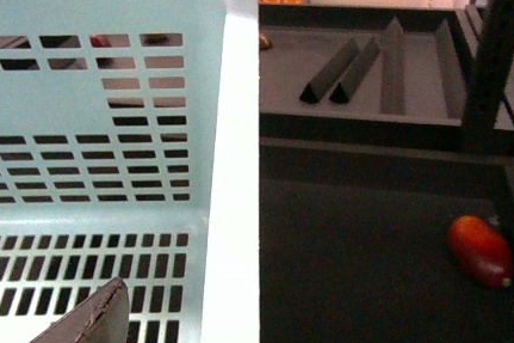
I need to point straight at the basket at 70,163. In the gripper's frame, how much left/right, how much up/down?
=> 0.158 metres left, 0.078 metres down.
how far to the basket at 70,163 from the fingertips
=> Approx. 0.281 metres.
